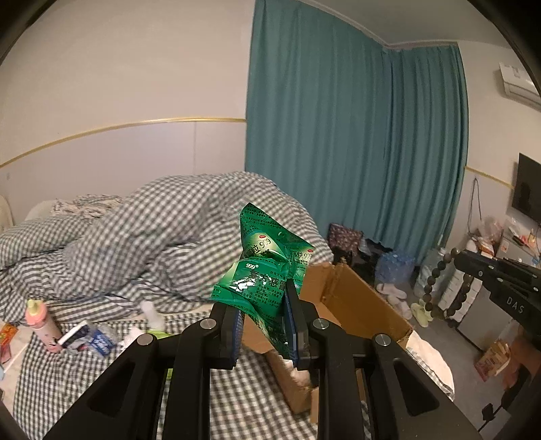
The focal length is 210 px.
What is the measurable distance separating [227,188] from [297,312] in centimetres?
54.9

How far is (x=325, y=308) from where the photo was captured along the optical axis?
0.548m

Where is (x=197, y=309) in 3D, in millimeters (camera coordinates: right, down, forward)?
(-186, 220, 547)

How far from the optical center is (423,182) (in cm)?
158.8

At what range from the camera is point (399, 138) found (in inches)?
67.68

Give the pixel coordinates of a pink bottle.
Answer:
(42, 321)

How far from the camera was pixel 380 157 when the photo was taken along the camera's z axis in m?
1.873

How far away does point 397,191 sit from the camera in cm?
187.6

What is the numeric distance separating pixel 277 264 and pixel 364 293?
409 millimetres

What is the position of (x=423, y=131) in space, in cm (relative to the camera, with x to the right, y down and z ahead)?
(161.5, -100.6, 144.0)

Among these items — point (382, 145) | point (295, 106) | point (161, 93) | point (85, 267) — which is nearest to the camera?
point (85, 267)

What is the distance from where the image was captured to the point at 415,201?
67.79 inches

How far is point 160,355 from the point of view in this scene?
0.062 m

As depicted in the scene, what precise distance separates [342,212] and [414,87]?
1699mm

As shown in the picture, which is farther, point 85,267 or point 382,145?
point 382,145

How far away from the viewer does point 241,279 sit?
0.331ft

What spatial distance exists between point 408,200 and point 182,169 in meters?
2.114

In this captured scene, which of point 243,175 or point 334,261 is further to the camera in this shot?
point 334,261
